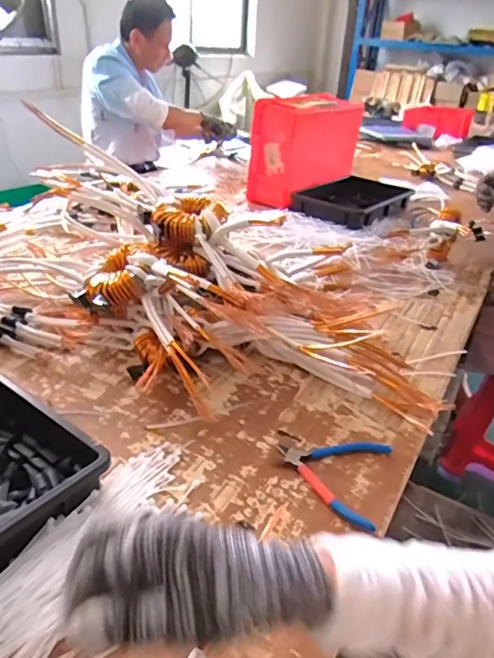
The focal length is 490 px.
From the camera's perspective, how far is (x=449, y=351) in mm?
853

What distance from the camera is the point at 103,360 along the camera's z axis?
2.580ft

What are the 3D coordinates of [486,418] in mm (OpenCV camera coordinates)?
(717, 266, 1457)

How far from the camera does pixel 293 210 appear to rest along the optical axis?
144.5 centimetres

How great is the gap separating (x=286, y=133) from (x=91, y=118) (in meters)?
0.835

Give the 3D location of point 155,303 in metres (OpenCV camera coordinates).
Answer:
(-0.139, -0.039, 0.741)

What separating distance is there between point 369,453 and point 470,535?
0.810 meters

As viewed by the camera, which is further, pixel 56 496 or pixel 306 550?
pixel 56 496

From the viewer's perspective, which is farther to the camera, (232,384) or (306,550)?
(232,384)

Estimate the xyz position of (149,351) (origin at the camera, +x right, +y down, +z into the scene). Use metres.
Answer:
(-0.149, 0.034, 0.747)

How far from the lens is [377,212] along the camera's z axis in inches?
55.79

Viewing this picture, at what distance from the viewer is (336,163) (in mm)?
1574

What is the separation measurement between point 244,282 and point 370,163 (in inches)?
62.62

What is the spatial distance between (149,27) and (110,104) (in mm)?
298

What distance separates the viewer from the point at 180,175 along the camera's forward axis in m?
2.248

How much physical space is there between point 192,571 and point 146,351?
0.515 metres

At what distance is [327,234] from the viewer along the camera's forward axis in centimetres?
131.1

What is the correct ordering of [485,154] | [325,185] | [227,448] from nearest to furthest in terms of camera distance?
[227,448], [325,185], [485,154]

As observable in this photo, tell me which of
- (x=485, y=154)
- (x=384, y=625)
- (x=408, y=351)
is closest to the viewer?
(x=384, y=625)

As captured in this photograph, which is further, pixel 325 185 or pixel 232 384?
pixel 325 185

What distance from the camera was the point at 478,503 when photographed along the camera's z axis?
4.992 ft

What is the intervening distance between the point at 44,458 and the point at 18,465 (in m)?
0.028

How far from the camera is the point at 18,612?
0.415 metres
